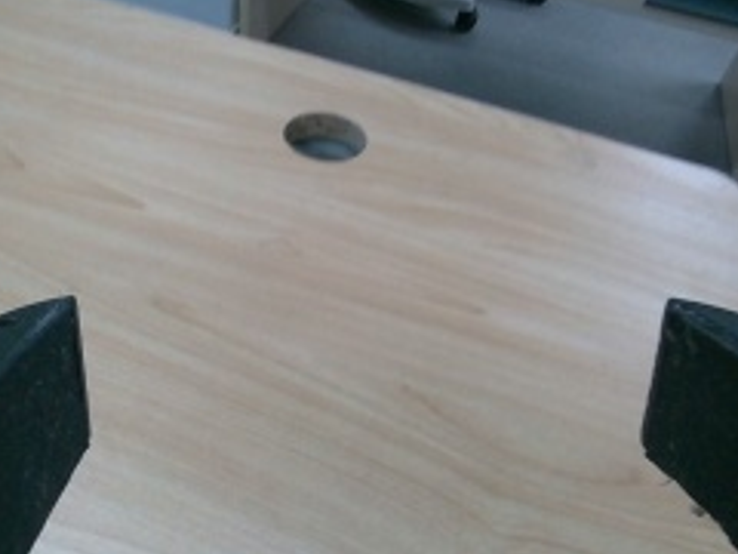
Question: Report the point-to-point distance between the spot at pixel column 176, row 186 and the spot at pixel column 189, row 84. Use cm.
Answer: It's about 10.0 centimetres.

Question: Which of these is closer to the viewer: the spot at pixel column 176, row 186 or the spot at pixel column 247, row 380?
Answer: the spot at pixel column 247, row 380

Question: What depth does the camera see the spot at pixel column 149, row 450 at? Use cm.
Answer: Estimated at 24.4 centimetres.

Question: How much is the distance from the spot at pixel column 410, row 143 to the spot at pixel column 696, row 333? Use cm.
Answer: I get 33.3 centimetres.

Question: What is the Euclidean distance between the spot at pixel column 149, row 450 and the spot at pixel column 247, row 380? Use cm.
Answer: It comes to 4.9 centimetres.

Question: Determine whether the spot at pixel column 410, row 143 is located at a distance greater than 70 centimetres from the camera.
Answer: no

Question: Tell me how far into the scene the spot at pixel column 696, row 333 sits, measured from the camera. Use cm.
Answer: 8.9 centimetres.

